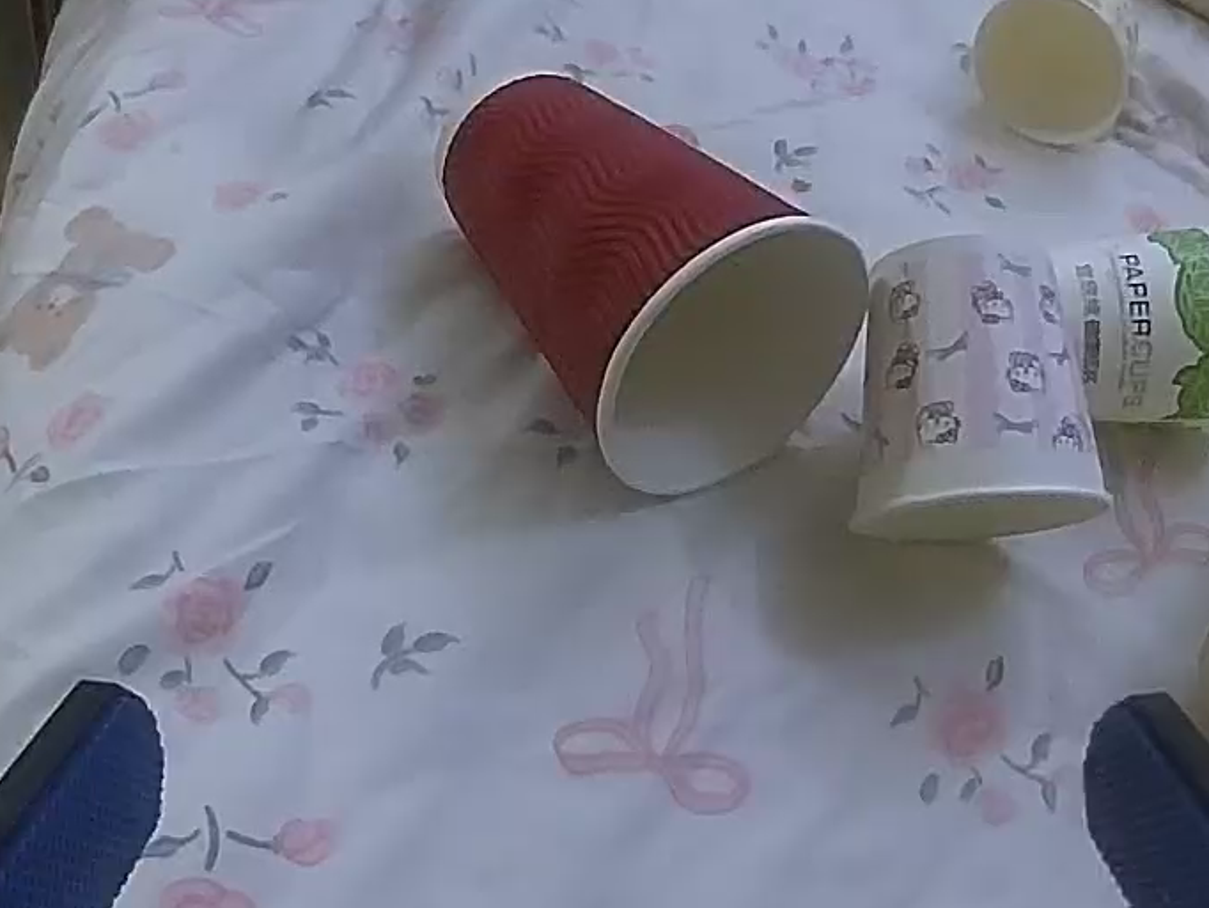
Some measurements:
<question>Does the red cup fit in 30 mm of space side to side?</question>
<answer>Nope.</answer>
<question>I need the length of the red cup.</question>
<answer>132 mm.</answer>
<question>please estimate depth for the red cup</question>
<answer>271 mm.</answer>
